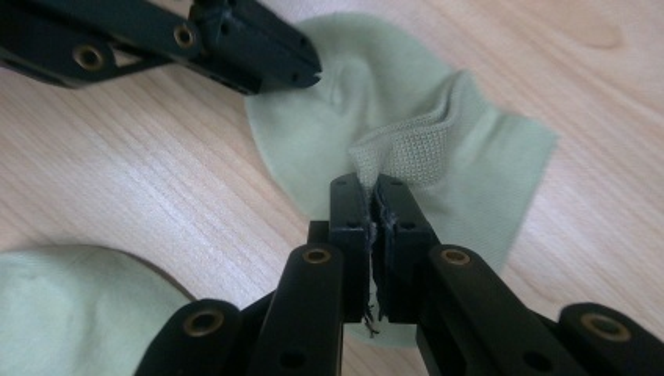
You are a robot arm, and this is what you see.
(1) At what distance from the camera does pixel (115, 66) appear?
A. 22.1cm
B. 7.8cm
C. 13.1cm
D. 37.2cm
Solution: B
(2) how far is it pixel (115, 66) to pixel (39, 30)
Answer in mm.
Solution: 14mm
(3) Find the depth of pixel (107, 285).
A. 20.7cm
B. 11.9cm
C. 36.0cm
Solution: B
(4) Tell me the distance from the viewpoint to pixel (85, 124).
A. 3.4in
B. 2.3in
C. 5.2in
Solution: C
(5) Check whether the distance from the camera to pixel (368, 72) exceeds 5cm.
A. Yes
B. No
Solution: A
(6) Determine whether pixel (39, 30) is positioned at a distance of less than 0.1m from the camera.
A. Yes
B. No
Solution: A
